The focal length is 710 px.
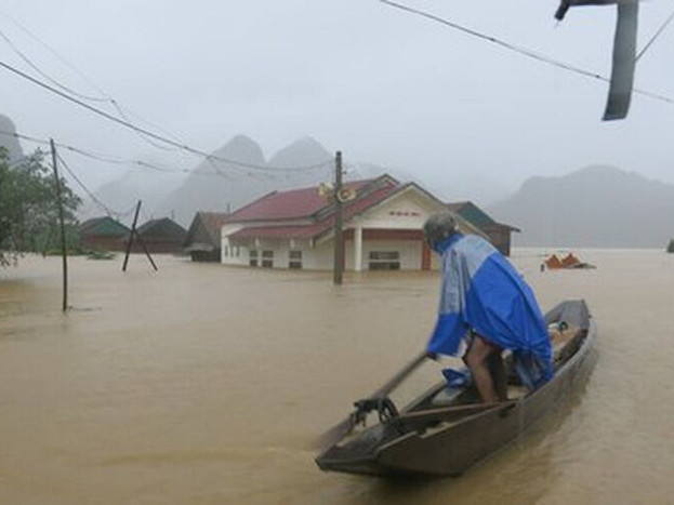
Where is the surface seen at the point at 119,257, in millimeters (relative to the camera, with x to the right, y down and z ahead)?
(-16216, 404, 53025)

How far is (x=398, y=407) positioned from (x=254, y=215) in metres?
30.4

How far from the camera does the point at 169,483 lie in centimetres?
517

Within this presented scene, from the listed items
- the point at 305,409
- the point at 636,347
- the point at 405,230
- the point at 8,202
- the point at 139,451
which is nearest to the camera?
the point at 139,451

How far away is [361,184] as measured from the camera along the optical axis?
3385 cm

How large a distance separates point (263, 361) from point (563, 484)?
5.17m

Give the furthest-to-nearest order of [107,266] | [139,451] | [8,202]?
[107,266] → [8,202] → [139,451]

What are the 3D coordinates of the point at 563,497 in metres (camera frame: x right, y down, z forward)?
(1.58, 1.71, 4.96)

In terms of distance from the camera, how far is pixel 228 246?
135 ft

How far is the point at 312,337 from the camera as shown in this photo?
11741 millimetres

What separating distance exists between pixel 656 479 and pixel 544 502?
3.38 feet

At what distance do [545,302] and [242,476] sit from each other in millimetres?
15033

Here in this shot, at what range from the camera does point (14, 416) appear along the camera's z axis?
6880mm

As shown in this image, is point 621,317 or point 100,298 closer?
point 621,317

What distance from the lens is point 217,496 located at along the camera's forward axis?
4943mm

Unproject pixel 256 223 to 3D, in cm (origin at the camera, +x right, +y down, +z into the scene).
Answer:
(-411, -150, 3655)

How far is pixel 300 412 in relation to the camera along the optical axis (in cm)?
708

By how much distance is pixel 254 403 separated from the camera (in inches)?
291

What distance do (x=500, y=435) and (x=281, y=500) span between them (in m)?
1.79

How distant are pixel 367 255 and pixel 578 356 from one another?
2460 cm

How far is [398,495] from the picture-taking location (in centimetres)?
486

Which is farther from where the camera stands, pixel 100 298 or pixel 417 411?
pixel 100 298
